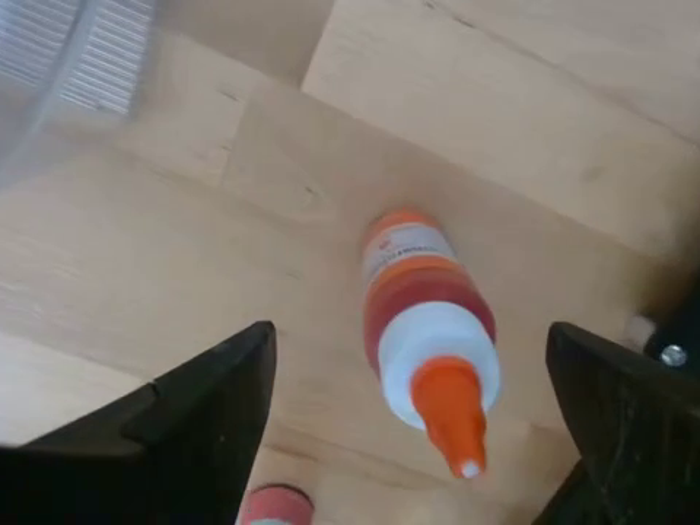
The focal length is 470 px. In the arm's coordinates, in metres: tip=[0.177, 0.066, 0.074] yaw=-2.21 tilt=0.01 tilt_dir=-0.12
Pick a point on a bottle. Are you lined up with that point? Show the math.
Bottle: pixel (429, 323)
Spot straight below the gripper: (424, 343)
Error right in the picture ≈ 0.001 m
Error up in the picture ≈ 0.006 m
Picture right, in the arm's axes = (cos(yaw), sin(yaw)) = (cos(-2.21), sin(-2.21)) = (-0.597, -0.803)
Picture up, in the arm's axes = (-sin(yaw), cos(yaw)) = (0.803, -0.597)
Move = error right * picture right + error up * picture up = 0.001 * (-0.597, -0.803) + 0.006 * (0.803, -0.597) = (0.004, -0.004) m
Goal = tip + move = (0.177, 0.066) + (0.004, -0.004) = (0.181, 0.062) m
Distance to move = sqrt(0.004^2 + (-0.004)^2) = 0.006 m
Lined up (within 0.02 m)? 0.006 < 0.02, so yes
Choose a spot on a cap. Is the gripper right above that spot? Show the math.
Cap: pixel (445, 381)
Spot straight below the gripper: (424, 343)
Error right in the picture ≈ 0.003 m
Error up in the picture ≈ 0.000 m
Picture right, in the arm's axes = (cos(yaw), sin(yaw)) = (cos(-2.21), sin(-2.21)) = (-0.597, -0.803)
Picture up, in the arm's axes = (-sin(yaw), cos(yaw)) = (0.803, -0.597)
Move = error right * picture right + error up * picture up = 0.003 * (-0.597, -0.803) + 0.000 * (0.803, -0.597) = (-0.002, -0.002) m
Goal = tip + move = (0.177, 0.066) + (-0.002, -0.002) = (0.175, 0.064) m
Distance to move = sqrt((-0.002)^2 + (-0.002)^2) = 0.003 m
Lined up (within 0.02 m)? 0.003 < 0.02, so yes
